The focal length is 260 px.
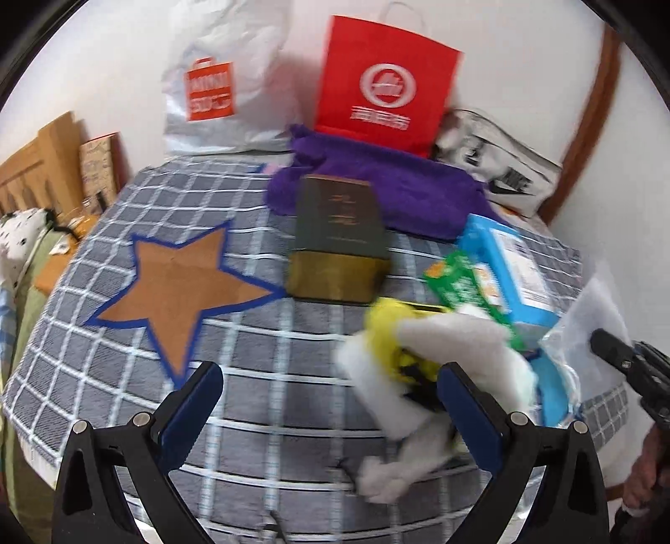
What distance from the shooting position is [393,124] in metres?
0.381

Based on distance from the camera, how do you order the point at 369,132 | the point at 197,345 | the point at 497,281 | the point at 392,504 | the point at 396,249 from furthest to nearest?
the point at 369,132 > the point at 396,249 > the point at 497,281 > the point at 197,345 > the point at 392,504

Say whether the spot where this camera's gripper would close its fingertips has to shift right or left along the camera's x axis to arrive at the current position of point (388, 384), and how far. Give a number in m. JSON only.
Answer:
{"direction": "right", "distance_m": 0.038}

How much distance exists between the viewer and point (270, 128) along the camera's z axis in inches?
13.80

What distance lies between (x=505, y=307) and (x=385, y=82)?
0.389 m

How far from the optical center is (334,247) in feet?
0.605

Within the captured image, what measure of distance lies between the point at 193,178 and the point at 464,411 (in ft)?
1.329

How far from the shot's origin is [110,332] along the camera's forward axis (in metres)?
0.163

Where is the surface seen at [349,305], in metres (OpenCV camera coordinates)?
(0.017, 0.013, 0.231)

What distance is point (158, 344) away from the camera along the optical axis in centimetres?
17.2

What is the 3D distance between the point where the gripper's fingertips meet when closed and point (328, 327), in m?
0.083

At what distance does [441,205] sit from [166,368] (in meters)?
0.419

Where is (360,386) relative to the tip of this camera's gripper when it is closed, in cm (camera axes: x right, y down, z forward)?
(2.1, 3.2, 4.0)

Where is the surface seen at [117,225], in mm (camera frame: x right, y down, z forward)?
(-269, -83, 234)

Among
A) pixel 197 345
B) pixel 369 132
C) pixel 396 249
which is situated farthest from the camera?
pixel 369 132

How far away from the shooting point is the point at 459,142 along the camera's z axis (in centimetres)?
40.8

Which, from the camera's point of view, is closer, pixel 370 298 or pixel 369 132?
pixel 370 298

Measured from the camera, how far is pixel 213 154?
14.49 inches

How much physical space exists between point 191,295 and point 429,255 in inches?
10.37

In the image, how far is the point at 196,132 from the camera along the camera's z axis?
0.323 m

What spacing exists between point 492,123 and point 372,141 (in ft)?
0.845

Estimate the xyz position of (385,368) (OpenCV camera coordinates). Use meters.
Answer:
(0.036, 0.050, 0.159)

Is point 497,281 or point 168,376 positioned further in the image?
point 497,281

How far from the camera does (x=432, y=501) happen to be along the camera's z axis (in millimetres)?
133

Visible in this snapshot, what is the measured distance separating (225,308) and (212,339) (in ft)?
0.101

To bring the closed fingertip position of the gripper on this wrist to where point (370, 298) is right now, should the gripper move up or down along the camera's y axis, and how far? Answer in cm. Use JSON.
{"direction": "up", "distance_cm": 2.7}
